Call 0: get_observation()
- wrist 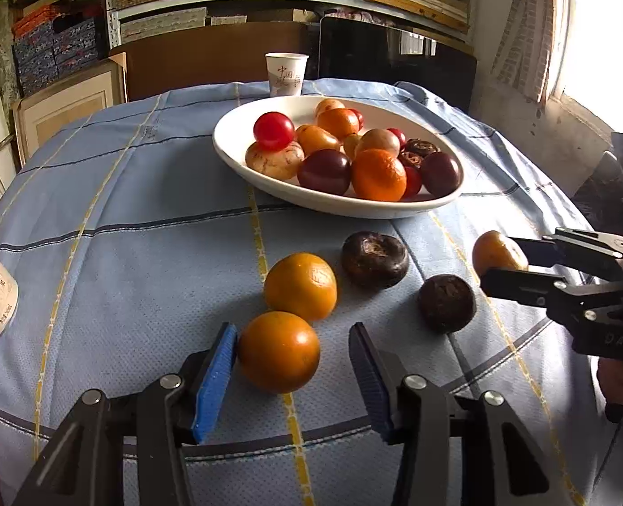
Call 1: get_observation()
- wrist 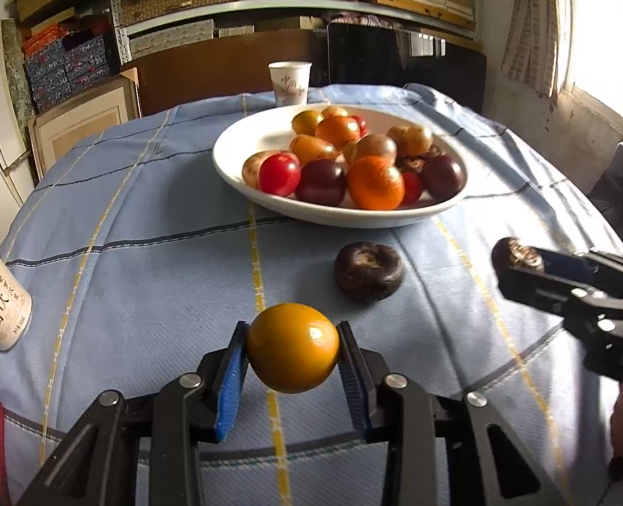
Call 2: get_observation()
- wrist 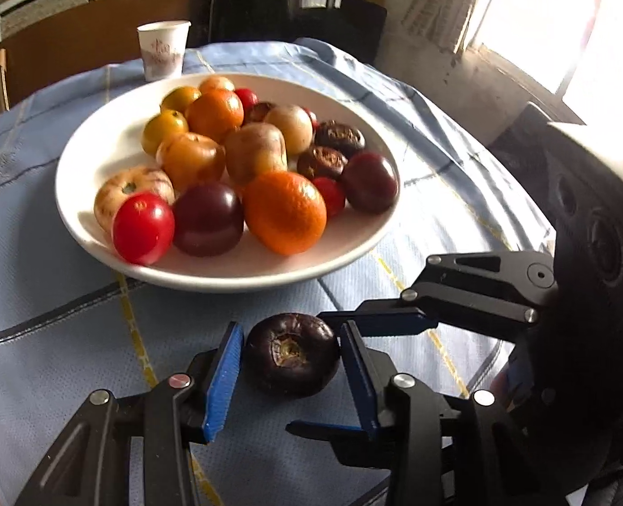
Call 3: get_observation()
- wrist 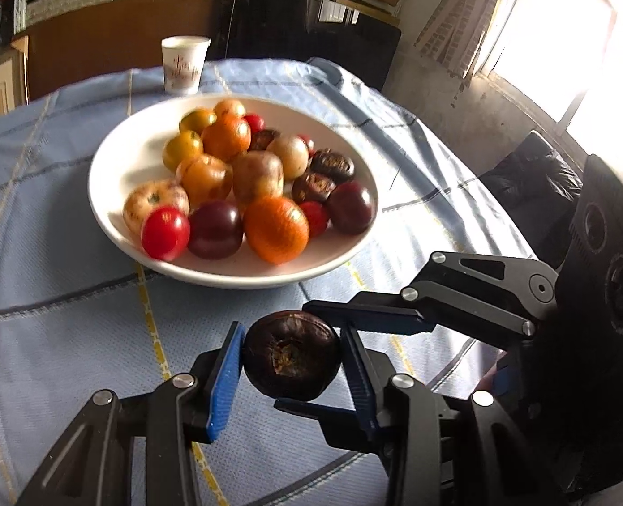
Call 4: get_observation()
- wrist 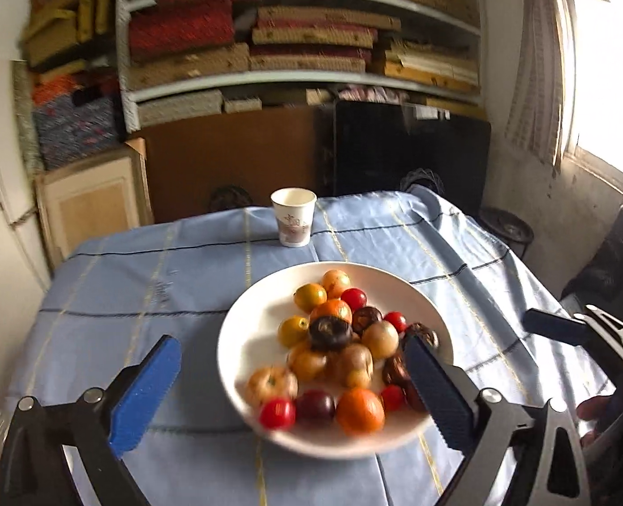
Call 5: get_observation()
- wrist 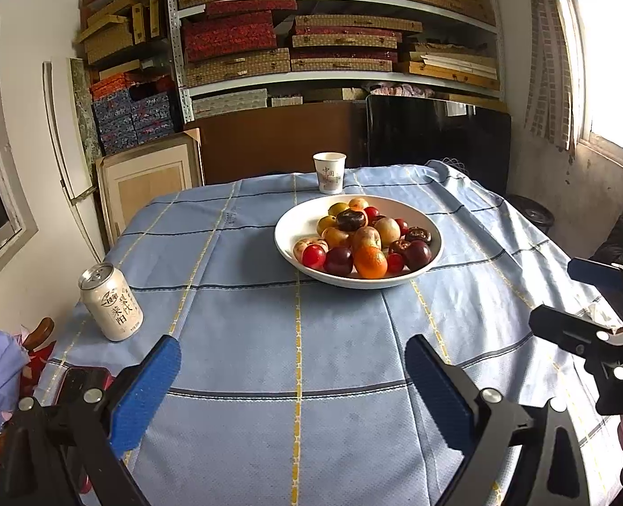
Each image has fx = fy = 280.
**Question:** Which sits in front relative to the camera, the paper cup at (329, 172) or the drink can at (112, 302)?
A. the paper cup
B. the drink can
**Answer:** B

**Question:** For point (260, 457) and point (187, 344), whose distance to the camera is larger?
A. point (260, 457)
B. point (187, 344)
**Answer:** B

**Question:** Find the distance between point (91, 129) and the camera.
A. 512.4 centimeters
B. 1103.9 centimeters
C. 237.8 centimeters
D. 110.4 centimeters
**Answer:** D

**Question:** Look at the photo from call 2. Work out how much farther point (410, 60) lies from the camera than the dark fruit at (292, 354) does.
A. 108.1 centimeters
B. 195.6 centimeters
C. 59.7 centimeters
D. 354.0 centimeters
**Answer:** A

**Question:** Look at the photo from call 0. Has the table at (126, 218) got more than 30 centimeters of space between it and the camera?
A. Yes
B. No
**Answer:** B

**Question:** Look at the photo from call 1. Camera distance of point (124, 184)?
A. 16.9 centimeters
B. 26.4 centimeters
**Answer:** B

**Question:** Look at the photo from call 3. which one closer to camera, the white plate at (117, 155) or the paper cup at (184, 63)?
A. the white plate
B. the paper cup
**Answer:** A

